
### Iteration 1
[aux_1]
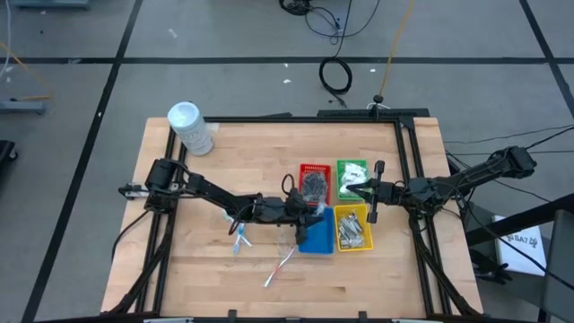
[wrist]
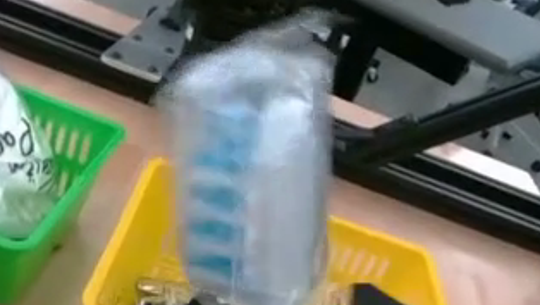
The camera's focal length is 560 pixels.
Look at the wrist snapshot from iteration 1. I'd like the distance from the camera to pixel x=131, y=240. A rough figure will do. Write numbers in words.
Twenty-three centimetres

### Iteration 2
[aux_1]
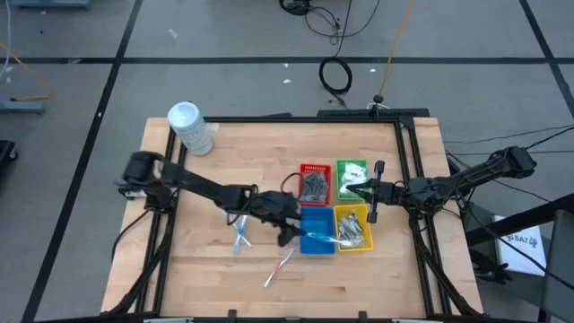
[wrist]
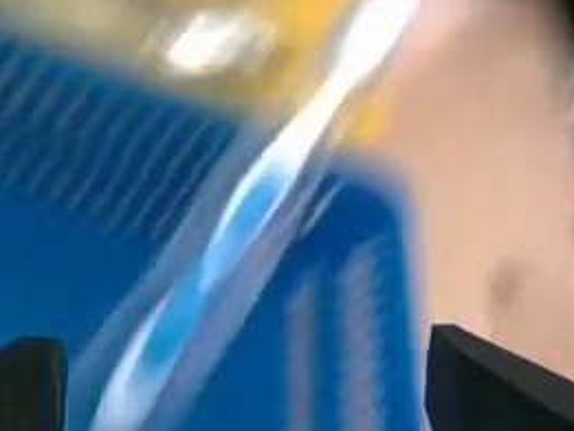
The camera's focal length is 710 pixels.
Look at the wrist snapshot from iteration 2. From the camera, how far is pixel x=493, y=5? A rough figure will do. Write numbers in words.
Forty-nine centimetres
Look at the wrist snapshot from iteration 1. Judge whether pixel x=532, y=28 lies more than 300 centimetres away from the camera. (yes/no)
No
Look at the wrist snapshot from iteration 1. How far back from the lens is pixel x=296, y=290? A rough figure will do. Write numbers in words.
Nine centimetres
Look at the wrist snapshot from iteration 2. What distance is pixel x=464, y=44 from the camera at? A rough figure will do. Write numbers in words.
Forty-four centimetres
